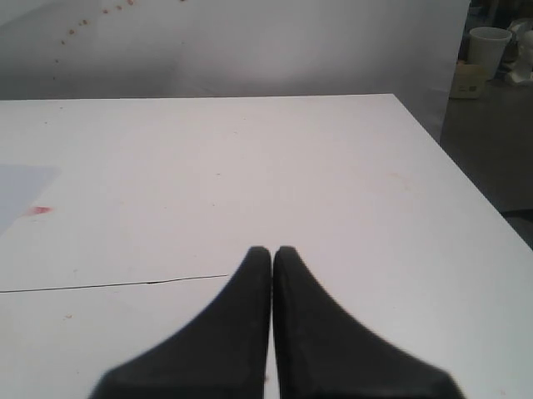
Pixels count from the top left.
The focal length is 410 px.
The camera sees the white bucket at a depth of 109 in.
